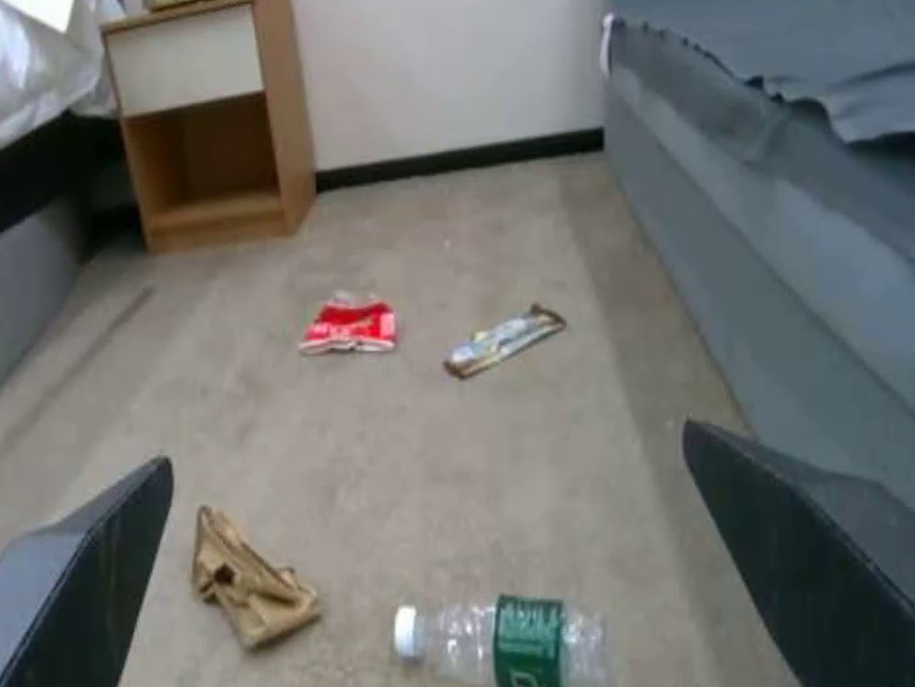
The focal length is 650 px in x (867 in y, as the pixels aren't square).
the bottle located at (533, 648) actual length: 6.9 inches.
